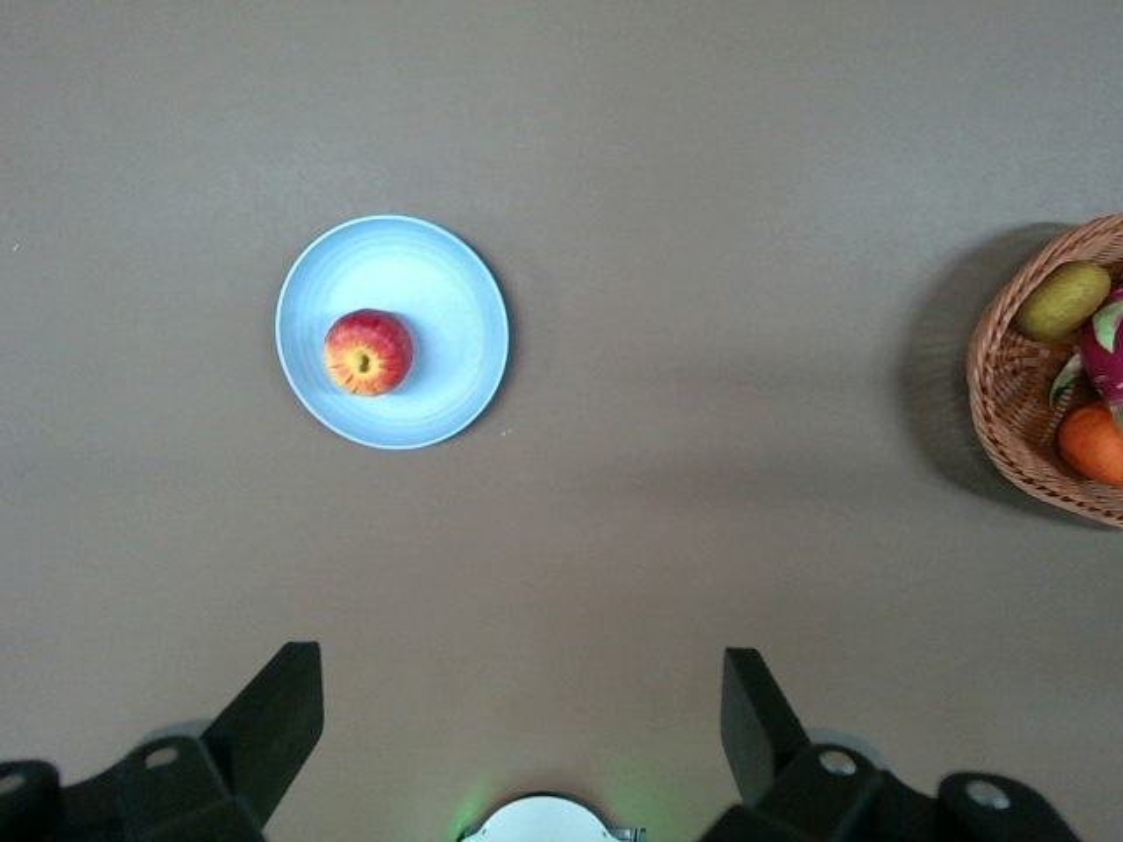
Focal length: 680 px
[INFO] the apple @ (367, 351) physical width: 68 millimetres
